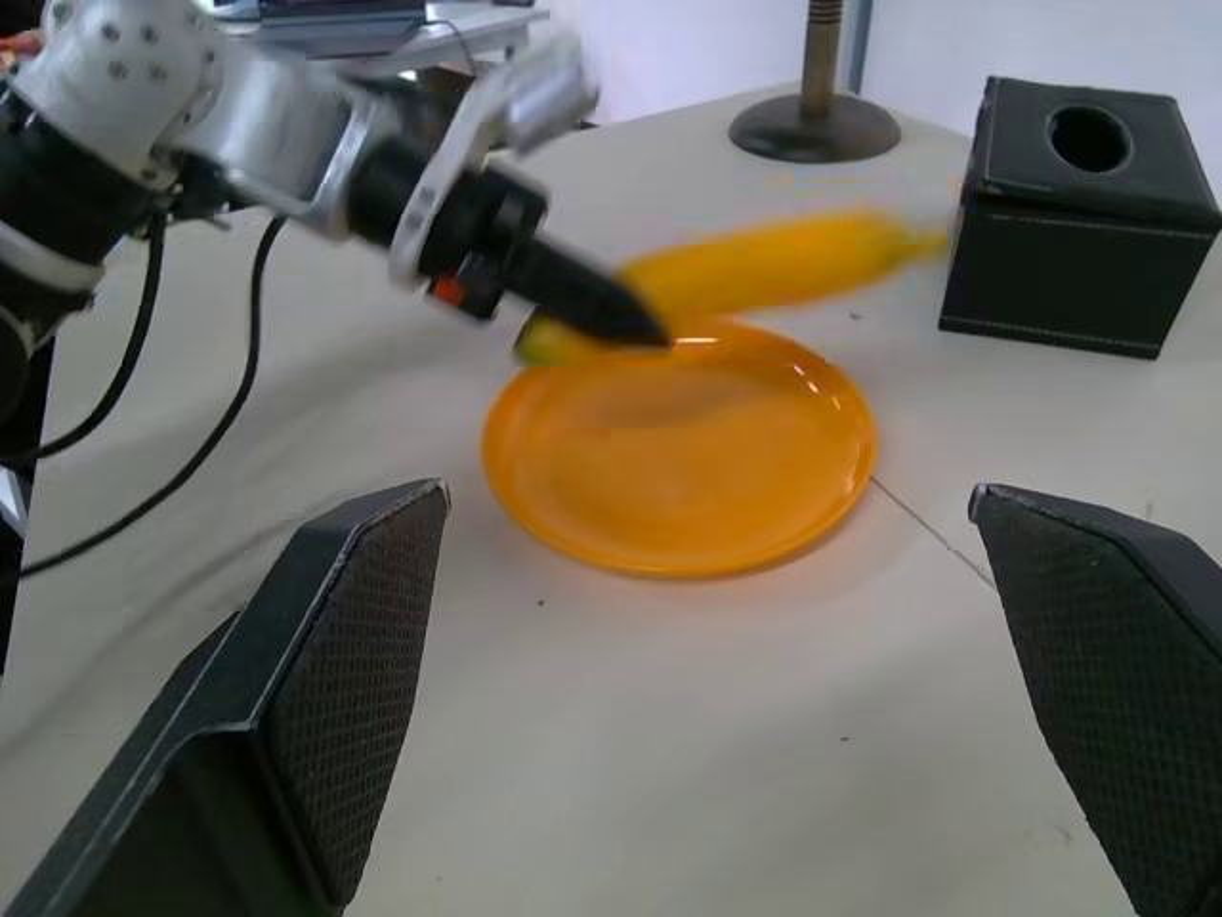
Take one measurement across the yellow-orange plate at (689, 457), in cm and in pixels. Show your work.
Actual span ≈ 19.3 cm
Endpoints: (503, 502), (869, 415)
Span in pixels = √((869 − 503)² + (502 − 415)²) = 376 px
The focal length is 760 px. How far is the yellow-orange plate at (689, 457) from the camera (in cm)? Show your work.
Distance = focal length × actual span / span in pixels = 760 × 19.3 / 376 = 39.0 cm
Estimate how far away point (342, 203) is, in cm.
29.4
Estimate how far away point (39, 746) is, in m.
0.29
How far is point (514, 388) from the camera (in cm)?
42.6
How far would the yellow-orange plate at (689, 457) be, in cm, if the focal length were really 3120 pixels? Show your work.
Distance = focal length × actual span / span in pixels = 3120 × 19.3 / 376 = 160.1 cm
